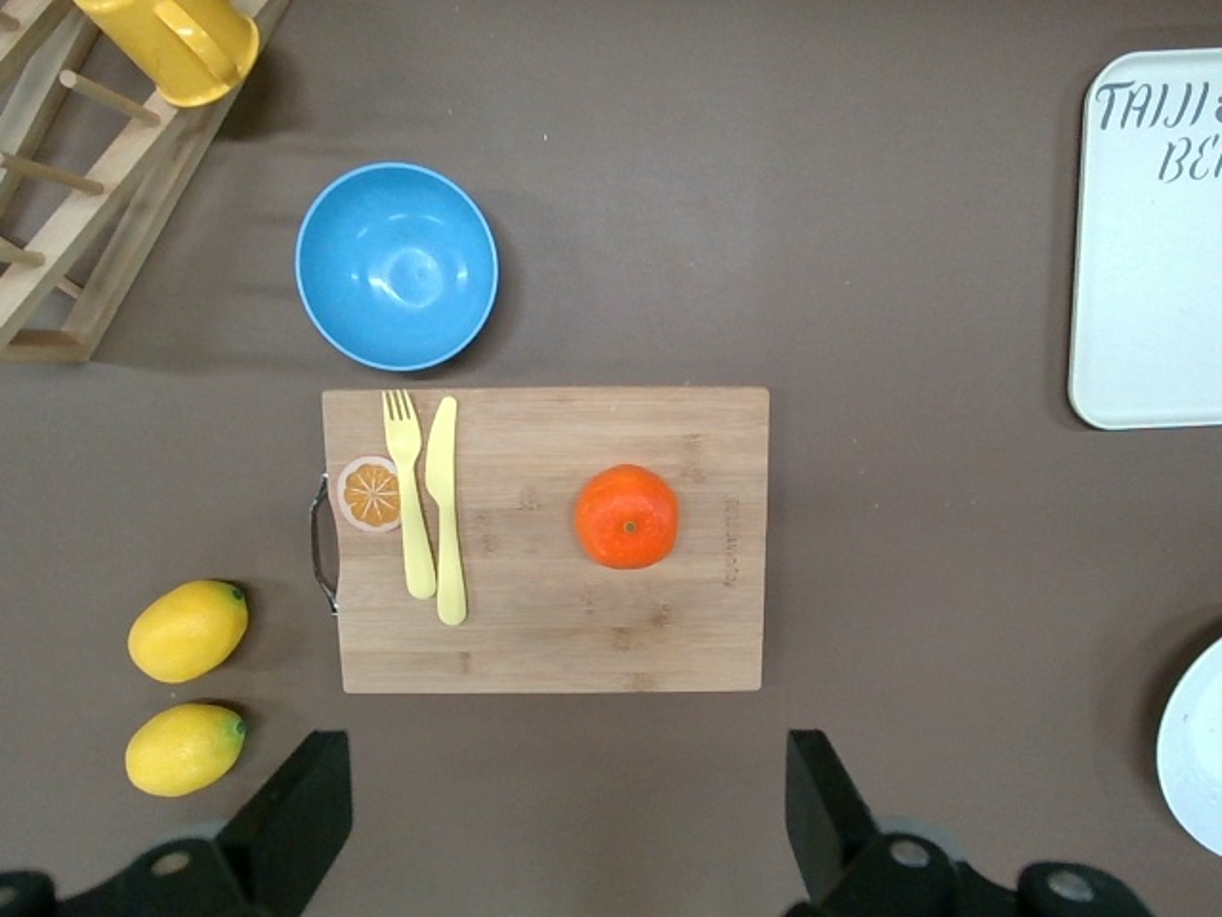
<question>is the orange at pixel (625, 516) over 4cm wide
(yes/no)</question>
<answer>Yes.</answer>
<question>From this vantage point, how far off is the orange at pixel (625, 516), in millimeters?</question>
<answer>About 495mm.</answer>
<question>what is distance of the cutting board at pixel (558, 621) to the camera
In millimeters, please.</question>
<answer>About 569mm.</answer>
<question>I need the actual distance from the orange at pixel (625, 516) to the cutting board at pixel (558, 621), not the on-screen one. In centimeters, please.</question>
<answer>About 12.3cm.</answer>
